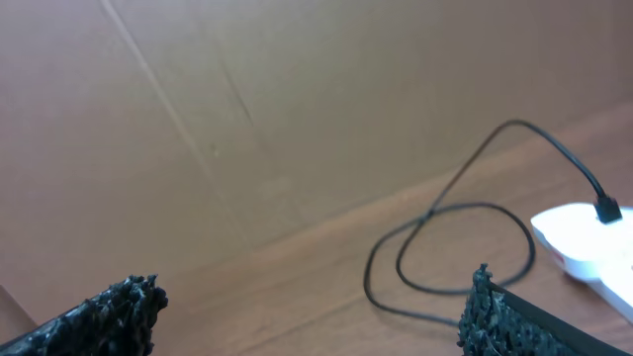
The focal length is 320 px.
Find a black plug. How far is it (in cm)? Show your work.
Location: (607, 208)
Edge pixels: (603, 196), (611, 222)
Size in the image = √((611 - 603)² + (222 - 196)²) = 27 px
True size ≈ 2.3 cm
Depth = focal length × true size / size in the image = 320 × 2.3 / 27 = 27.3 cm
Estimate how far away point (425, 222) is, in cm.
49.1
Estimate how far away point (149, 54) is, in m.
0.60
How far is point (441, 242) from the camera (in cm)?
43.1
